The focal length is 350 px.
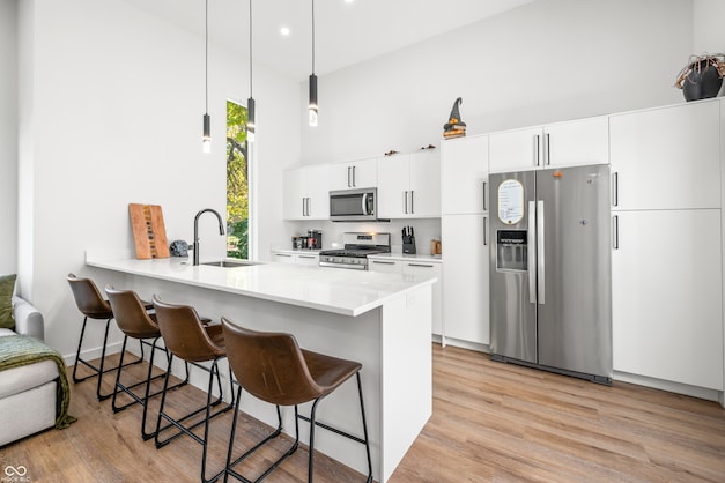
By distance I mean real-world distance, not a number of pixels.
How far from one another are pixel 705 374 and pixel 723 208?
1181 millimetres

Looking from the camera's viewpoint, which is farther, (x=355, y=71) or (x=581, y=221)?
(x=355, y=71)

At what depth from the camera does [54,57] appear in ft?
10.1

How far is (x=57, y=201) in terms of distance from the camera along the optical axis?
311 centimetres

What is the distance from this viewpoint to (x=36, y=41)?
298 cm

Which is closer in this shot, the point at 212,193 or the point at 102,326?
the point at 102,326

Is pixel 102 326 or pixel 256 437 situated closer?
pixel 256 437

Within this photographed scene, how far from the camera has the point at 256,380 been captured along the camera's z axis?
1371 mm

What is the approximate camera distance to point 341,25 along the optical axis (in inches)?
158

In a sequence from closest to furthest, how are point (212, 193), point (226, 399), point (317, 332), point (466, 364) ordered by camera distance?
point (317, 332), point (226, 399), point (466, 364), point (212, 193)

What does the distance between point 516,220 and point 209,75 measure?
3.91 metres

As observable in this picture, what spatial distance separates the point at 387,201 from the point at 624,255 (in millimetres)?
2461

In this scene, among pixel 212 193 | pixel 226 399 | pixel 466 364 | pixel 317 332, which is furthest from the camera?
pixel 212 193

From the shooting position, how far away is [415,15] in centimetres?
387

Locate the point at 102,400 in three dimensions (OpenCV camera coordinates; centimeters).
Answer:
(-190, 116, 254)

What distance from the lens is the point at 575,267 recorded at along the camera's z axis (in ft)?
9.28

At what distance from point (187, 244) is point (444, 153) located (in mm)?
3025

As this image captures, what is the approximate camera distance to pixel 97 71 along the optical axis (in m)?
3.35

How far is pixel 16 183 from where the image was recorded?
332cm

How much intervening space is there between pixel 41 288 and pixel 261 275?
7.54 ft

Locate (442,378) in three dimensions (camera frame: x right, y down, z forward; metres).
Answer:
(0.66, 1.14, 2.89)

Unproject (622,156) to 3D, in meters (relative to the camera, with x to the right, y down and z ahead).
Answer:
(2.04, -0.67, 2.71)

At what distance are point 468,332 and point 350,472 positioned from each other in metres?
2.05
